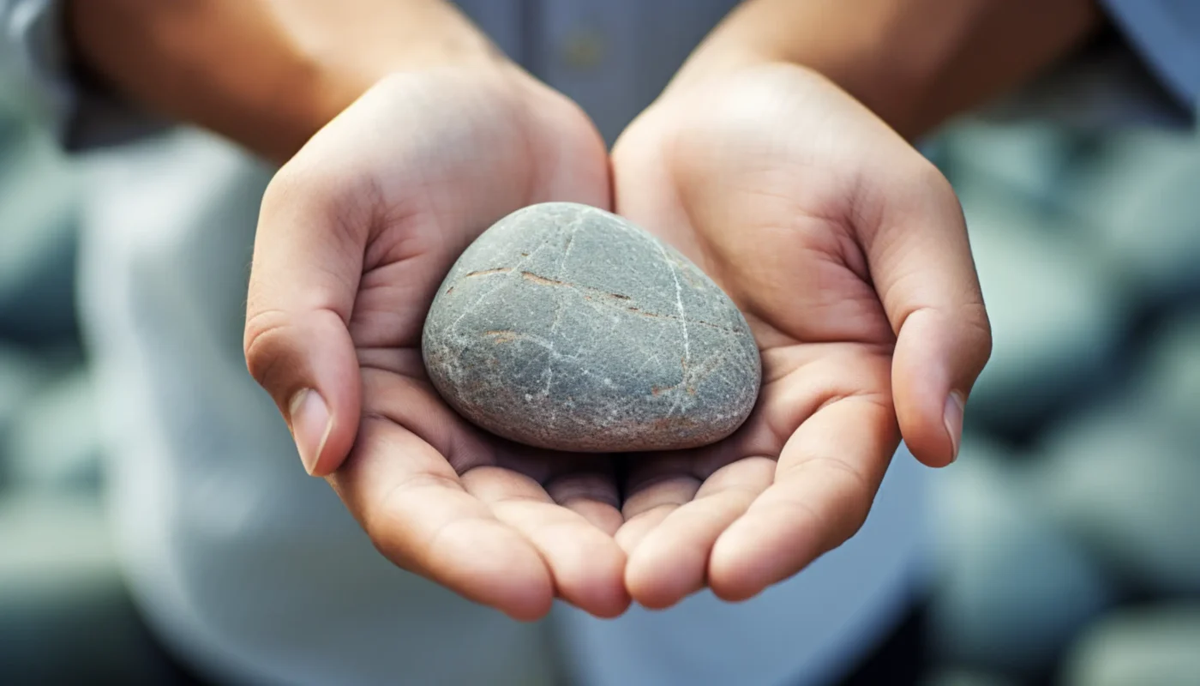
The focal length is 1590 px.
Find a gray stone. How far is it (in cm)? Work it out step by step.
Position in the image: (588, 338)
Edges: (435, 299), (759, 379)
Apparent size = sqrt((759 - 435)^2 + (379 - 299)^2) = 334 px
True size: about 9.0 cm
Depth = focal length * true size / apparent size = 1590 * 9.0 / 334 = 42.8 cm
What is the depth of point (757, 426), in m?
0.428
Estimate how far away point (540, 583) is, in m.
0.352
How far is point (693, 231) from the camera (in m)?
0.486
